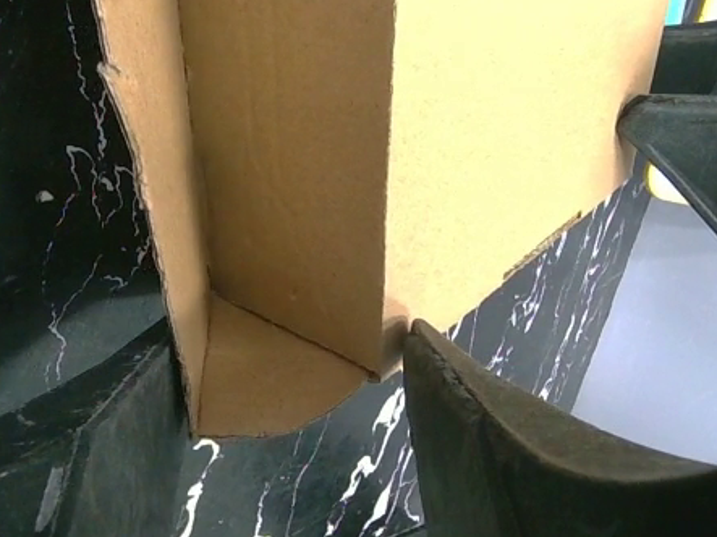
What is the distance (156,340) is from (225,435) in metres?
0.026

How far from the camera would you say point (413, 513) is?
37.0 cm

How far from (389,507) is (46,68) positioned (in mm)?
283

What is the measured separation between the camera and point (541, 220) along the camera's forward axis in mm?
197

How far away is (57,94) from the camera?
0.127 m

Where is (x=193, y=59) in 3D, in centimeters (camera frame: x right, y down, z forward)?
(-3.8, -4.8, 14.1)

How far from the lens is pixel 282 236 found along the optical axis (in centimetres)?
14.6

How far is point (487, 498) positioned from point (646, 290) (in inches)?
23.89

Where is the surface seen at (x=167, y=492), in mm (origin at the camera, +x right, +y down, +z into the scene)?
(-37, 43, 121)

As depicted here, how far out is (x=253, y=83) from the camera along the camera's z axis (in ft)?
0.434

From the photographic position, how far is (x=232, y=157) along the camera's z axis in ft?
0.477

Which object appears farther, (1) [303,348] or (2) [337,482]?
(2) [337,482]

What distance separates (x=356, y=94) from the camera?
11.9 cm

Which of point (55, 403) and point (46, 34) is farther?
point (46, 34)

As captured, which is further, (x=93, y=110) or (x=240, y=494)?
(x=240, y=494)

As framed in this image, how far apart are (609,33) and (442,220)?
0.095m

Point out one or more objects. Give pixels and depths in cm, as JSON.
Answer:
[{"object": "box", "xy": [285, 104], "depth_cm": 12.9}]

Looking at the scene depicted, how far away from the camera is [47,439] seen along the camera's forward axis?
0.075 meters
